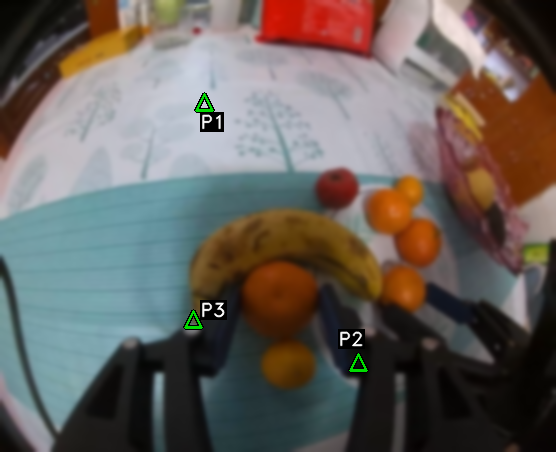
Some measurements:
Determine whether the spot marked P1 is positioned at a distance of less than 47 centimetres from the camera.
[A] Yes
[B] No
A
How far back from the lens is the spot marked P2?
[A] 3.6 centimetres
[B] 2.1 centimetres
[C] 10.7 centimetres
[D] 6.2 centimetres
D
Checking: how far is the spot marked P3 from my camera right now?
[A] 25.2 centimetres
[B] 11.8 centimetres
B
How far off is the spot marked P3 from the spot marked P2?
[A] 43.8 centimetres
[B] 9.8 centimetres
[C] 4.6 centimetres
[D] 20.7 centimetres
B
